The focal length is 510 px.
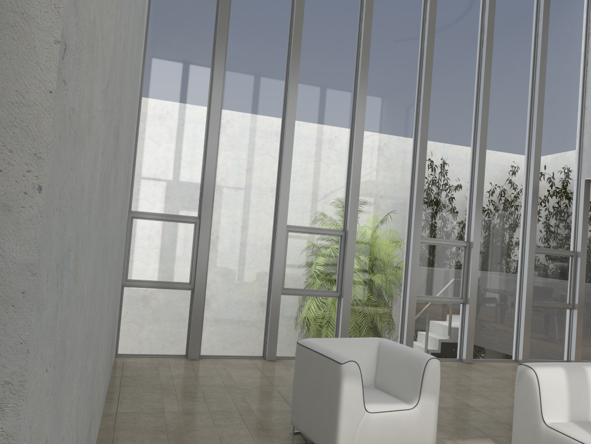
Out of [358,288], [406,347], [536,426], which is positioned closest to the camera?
[536,426]

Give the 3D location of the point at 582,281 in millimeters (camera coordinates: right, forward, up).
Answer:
(4165, 7440, -860)

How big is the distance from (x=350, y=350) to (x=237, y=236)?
2.64 meters

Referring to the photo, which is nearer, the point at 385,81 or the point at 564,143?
the point at 385,81

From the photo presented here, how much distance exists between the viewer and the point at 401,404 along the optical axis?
3461mm

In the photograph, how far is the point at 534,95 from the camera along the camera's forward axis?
734 centimetres

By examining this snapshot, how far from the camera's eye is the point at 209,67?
238 inches

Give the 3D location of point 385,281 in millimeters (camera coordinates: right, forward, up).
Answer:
(1176, 6662, -777)

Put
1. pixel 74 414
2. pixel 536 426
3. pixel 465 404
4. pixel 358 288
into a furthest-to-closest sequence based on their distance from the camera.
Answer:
pixel 358 288 → pixel 465 404 → pixel 536 426 → pixel 74 414

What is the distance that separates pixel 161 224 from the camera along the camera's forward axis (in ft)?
19.2

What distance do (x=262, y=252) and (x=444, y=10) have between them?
414 cm

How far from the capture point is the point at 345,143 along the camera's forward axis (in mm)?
6535

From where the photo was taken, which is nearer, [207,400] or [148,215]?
[207,400]

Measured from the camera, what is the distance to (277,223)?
6172 mm

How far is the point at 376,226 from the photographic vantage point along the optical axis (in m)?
6.64

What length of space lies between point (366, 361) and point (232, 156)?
3155 mm

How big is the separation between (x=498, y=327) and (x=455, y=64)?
3687 mm

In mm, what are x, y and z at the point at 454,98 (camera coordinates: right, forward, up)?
(2177, 7009, 1687)

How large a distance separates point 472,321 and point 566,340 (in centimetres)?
173

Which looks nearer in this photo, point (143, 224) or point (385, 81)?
point (143, 224)

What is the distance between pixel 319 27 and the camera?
6462mm

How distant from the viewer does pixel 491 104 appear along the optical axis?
23.6 feet

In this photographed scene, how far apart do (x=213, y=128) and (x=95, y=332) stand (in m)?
3.91
